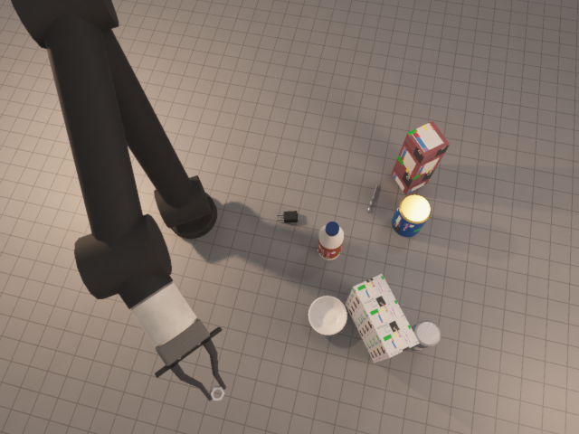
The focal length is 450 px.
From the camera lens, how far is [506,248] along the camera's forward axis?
1107 mm

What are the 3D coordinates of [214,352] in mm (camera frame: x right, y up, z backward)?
(-113, -204, -676)

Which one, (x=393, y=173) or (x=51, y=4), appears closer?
(x=51, y=4)

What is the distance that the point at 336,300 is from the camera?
1056mm

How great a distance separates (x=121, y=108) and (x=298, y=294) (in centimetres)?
58.5

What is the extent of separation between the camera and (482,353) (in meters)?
1.023

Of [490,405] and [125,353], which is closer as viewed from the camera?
[490,405]

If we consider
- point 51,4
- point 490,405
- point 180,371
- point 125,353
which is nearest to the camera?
point 51,4

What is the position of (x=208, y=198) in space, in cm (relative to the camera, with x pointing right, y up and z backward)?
(-20.8, 4.8, -115.0)

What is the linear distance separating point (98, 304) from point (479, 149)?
106.4 cm

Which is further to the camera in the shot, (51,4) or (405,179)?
(405,179)

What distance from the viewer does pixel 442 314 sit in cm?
105.8

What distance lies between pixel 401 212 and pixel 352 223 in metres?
0.149

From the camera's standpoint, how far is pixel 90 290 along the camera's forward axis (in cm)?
63.3

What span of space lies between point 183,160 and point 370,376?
736mm

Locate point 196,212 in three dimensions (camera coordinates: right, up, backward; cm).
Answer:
(-21.8, 1.2, -105.2)

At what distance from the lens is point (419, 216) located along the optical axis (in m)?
1.030

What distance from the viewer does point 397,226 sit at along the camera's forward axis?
1.095 metres

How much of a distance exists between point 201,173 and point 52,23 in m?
0.647

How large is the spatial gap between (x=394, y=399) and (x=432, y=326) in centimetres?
20.6

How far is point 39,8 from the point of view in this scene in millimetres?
574

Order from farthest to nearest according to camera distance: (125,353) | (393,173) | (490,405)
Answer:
(393,173) > (125,353) > (490,405)

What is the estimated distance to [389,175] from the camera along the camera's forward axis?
1189mm
